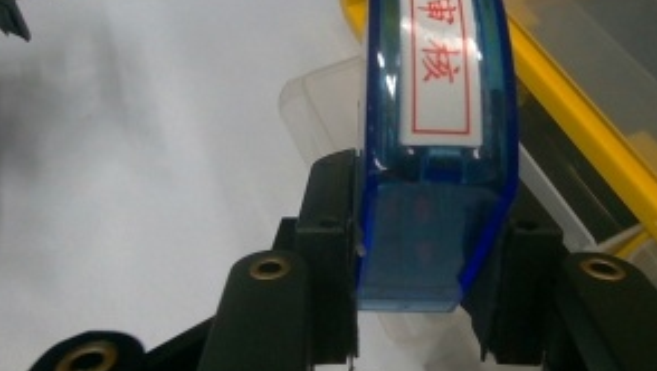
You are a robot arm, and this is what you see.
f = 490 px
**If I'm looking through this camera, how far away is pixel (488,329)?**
Along the camera's viewing axis, pixel (488,329) is 8 centimeters out.

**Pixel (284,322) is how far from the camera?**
The estimated depth of pixel (284,322) from the camera is 6 centimeters.

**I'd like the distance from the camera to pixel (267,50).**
The estimated depth of pixel (267,50) from the camera is 36 centimeters.

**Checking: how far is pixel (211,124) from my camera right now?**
Looking through the camera, pixel (211,124) is about 33 centimeters away.

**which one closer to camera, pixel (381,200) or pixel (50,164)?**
Between pixel (381,200) and pixel (50,164), the one that comes first in depth is pixel (381,200).

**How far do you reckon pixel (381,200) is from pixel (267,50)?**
A string stretched from pixel (381,200) to pixel (267,50) would measure 31 centimeters.

